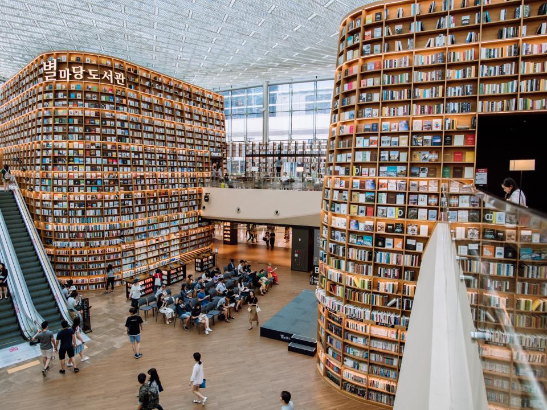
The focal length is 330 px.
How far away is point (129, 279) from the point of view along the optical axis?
1107 centimetres

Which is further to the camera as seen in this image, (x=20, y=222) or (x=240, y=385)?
(x=20, y=222)

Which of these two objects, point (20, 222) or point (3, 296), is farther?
point (20, 222)

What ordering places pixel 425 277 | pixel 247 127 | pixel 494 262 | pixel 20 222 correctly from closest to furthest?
pixel 494 262
pixel 425 277
pixel 20 222
pixel 247 127

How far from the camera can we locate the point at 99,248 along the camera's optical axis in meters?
11.9

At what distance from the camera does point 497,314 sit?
100cm

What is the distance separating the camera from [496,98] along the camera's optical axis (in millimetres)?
5514

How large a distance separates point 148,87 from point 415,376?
13.8 metres

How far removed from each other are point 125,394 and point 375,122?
6770mm

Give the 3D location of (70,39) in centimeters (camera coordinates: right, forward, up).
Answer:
(-775, 1285, 636)

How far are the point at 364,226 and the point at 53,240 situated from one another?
1071cm

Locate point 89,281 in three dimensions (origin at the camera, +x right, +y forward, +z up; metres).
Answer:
(-6.46, 11.76, -2.67)

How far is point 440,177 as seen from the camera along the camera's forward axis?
5.80 metres

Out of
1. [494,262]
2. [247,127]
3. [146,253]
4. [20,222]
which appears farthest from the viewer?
[247,127]

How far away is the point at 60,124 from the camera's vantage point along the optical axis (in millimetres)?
11377

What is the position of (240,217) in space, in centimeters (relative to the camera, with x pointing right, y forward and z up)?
(-140, 1431, -55)

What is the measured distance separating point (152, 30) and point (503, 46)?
10.8m

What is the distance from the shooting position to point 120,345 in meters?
7.96

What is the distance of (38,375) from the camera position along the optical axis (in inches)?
261

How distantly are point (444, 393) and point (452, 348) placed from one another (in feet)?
0.72

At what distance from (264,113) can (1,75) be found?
47.7ft

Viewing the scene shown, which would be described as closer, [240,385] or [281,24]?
[240,385]

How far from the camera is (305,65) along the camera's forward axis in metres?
16.4
